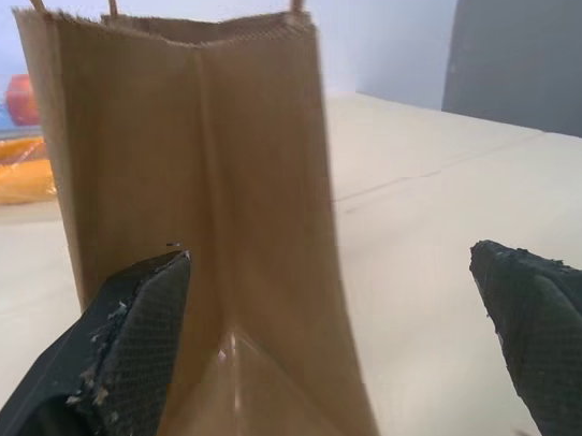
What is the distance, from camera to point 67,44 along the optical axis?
0.256ft

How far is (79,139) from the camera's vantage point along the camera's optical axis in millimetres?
86

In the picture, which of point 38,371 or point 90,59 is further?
point 90,59

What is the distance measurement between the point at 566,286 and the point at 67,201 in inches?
3.76

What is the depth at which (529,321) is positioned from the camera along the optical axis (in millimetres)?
76

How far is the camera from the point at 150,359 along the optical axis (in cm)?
7.4

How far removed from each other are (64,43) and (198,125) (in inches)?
2.23

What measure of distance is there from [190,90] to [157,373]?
83 mm

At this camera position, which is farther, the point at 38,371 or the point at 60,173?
the point at 60,173

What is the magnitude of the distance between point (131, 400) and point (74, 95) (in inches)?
2.26

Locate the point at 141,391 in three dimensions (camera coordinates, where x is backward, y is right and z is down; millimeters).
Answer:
(-68, -24, 28)

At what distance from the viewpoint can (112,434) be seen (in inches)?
2.36

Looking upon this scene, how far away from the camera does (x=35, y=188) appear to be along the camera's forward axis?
40.4 cm

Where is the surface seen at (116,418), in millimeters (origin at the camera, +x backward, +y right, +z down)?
(-61, -25, 29)

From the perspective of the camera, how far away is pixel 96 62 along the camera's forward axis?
85 millimetres

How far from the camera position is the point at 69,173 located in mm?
86

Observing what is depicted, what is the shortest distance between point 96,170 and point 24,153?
1.227 ft

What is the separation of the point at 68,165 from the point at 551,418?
10.2 cm

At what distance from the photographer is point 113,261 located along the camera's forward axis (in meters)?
0.10

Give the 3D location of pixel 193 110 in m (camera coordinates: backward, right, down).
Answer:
(-0.130, -0.029, -0.033)
